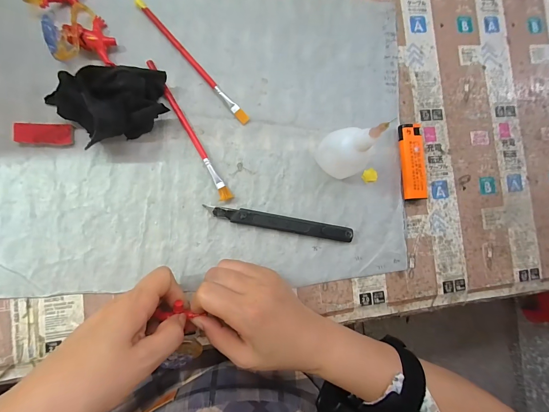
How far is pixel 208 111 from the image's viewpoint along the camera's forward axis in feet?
0.885

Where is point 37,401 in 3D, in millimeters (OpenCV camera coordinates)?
(-125, 103, 144)

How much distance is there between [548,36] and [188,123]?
17.41 inches

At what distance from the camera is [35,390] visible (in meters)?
0.148

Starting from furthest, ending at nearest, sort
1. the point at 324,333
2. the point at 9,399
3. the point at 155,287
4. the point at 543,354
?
the point at 543,354
the point at 324,333
the point at 155,287
the point at 9,399

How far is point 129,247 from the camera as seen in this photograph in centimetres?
24.9

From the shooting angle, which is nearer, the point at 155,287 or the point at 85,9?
the point at 155,287

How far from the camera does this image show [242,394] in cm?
29.5

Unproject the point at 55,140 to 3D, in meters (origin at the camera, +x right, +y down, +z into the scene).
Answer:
(-0.195, -0.058, 0.243)

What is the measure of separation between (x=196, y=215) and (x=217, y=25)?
0.194 m

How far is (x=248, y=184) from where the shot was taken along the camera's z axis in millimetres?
271

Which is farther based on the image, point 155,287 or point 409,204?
point 409,204

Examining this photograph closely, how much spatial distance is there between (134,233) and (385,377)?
0.825 feet

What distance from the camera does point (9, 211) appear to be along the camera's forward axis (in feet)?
0.770

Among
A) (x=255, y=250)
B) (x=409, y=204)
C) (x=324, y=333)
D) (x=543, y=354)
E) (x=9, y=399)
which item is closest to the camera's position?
(x=9, y=399)

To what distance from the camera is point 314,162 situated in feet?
0.928

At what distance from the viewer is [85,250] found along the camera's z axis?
24.3 cm

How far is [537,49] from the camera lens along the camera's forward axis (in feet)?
1.084

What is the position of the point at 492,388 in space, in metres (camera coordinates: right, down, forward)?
(0.818, 0.683, 1.020)

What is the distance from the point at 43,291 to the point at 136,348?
0.425 ft

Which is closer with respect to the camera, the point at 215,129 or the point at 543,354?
the point at 215,129

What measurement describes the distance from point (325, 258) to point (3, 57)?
13.77 inches

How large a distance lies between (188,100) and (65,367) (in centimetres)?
22.9
